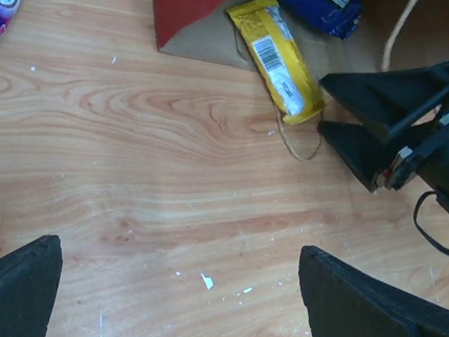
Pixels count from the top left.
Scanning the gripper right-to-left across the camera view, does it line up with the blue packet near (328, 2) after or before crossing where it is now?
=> before
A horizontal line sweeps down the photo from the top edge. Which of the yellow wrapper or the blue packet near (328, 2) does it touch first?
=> the blue packet
